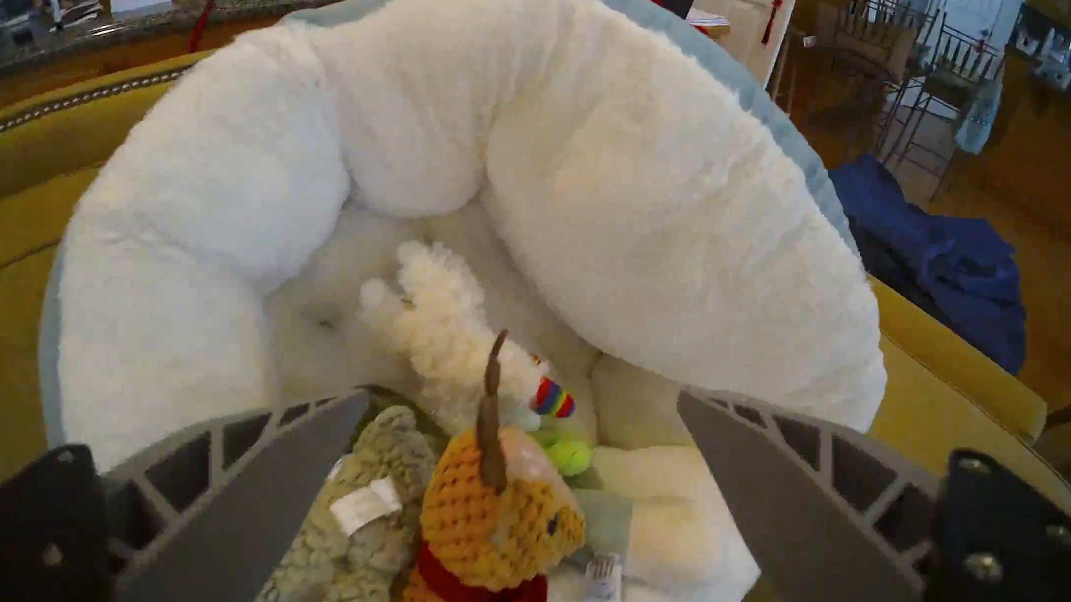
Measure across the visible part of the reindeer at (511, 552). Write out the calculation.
Real span ≈ 6.4 cm
Edges: (418, 541), (565, 559)
Apparent span = sqrt((565 - 418)^2 + (559 - 541)^2) = 148 px
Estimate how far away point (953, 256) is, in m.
2.003
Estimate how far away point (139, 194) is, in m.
0.196
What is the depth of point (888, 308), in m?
0.739
